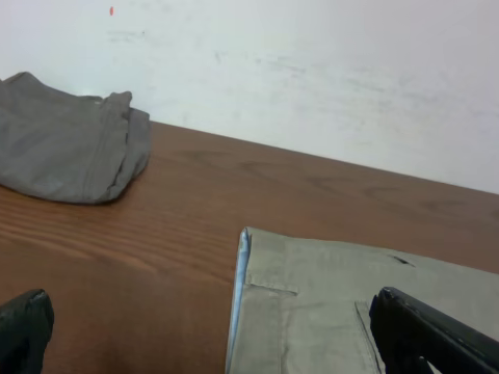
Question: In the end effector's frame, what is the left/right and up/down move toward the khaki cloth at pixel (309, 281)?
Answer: 10.0cm to the right, 16.8cm down.

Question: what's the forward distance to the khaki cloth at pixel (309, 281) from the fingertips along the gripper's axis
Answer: 20.0cm.

